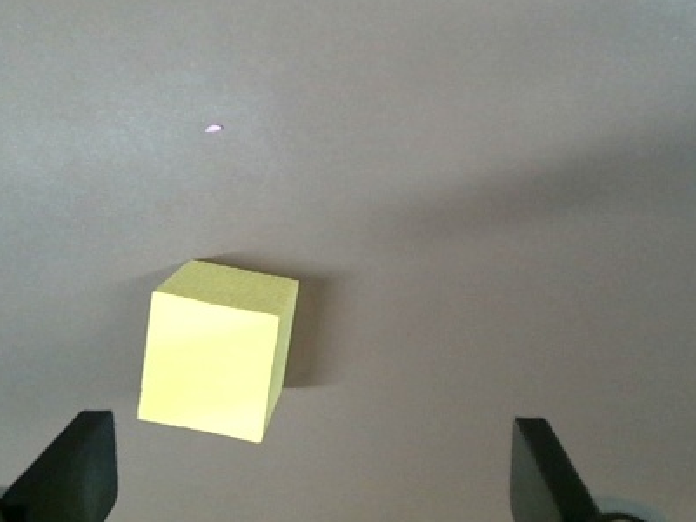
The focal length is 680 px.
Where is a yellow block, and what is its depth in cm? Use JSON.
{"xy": [218, 327], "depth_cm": 30.4}
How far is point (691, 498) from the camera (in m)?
0.372
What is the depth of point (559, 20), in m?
0.332
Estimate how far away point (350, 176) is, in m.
0.351
